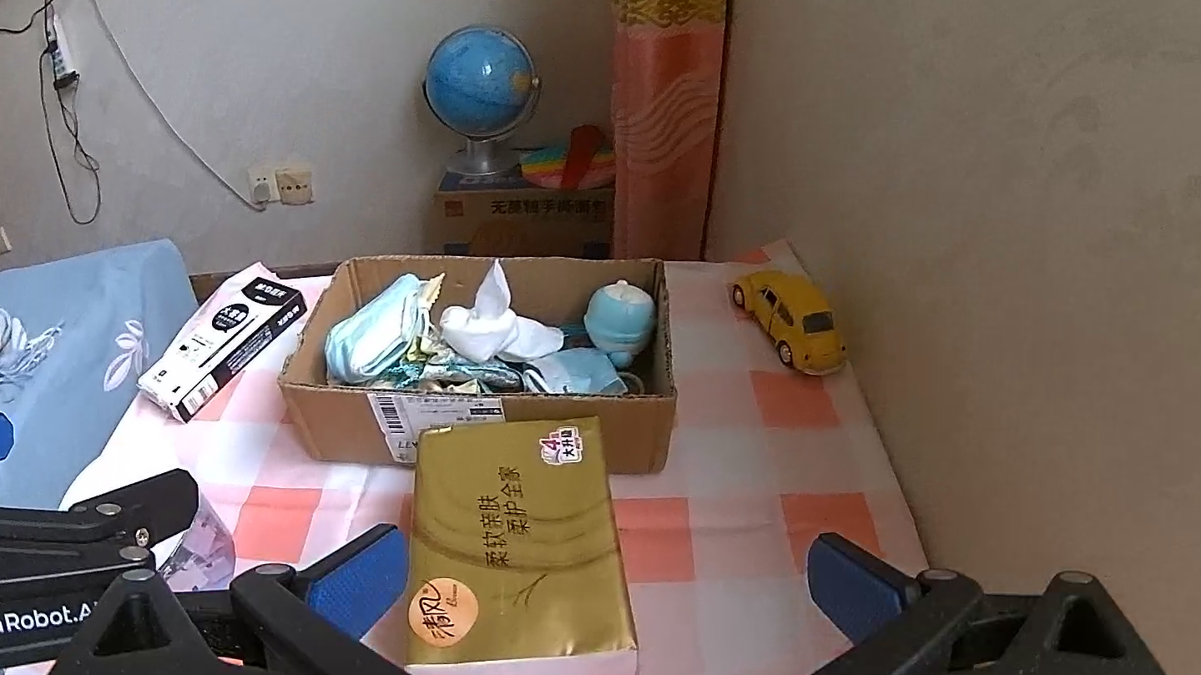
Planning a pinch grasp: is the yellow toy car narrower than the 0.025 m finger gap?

No

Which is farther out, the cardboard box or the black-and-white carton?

The black-and-white carton

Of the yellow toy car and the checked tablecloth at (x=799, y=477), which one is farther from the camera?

The yellow toy car

